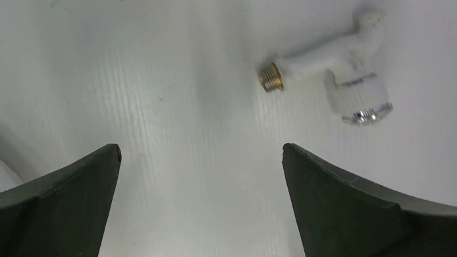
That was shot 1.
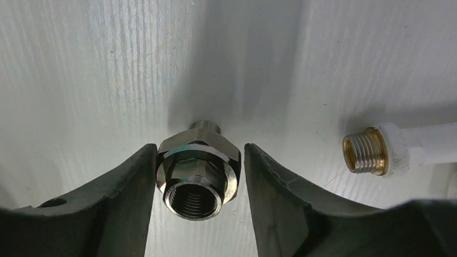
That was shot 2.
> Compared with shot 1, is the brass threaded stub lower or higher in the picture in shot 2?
lower
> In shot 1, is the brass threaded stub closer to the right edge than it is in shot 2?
no
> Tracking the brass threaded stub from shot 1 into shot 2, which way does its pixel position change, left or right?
right
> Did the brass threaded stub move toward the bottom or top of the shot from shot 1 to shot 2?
bottom
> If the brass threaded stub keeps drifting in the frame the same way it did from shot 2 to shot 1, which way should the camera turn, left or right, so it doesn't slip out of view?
left
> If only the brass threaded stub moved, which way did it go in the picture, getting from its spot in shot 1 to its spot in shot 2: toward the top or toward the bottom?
toward the bottom
